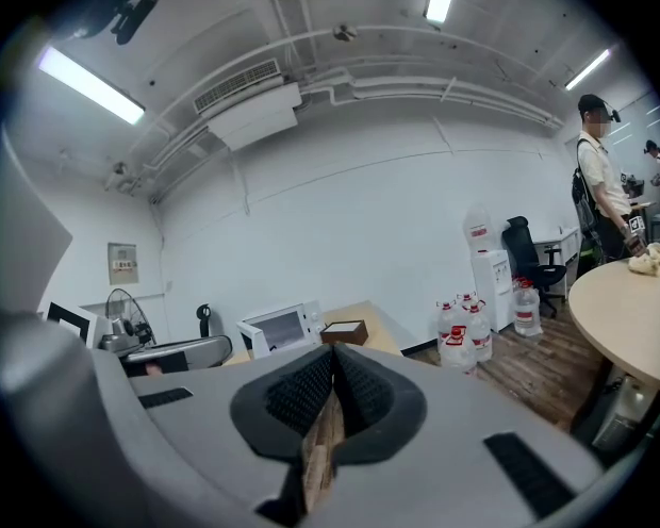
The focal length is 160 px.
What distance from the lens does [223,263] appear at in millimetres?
1899

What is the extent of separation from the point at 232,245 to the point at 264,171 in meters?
1.04

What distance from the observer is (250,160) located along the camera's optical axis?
75.31 inches

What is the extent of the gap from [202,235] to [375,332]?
2.46m

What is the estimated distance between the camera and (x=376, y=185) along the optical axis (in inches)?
67.84

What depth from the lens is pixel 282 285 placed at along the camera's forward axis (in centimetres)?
180.6

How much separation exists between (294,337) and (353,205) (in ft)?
4.76

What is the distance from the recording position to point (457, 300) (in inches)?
58.75

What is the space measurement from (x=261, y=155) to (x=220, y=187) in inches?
28.59

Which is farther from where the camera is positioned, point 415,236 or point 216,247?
point 216,247

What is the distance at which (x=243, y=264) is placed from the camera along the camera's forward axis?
186.6 centimetres

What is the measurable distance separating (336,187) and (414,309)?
1.64 metres

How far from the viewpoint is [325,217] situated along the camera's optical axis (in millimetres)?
1774

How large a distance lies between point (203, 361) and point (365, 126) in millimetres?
2615

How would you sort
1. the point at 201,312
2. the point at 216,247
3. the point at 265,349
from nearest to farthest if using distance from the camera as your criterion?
1. the point at 265,349
2. the point at 201,312
3. the point at 216,247

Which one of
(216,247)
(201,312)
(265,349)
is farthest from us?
(216,247)

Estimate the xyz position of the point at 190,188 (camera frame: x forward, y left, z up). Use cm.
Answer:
(200.5, 225.0, 120.6)

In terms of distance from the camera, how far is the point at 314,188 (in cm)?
179.7

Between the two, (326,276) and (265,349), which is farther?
(326,276)

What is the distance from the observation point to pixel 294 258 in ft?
5.90

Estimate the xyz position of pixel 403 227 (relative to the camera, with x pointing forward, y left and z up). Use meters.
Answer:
(1.683, -0.821, 0.410)

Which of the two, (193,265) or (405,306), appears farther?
(193,265)

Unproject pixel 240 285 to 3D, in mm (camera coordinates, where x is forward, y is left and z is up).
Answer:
(1865, 1119, -270)
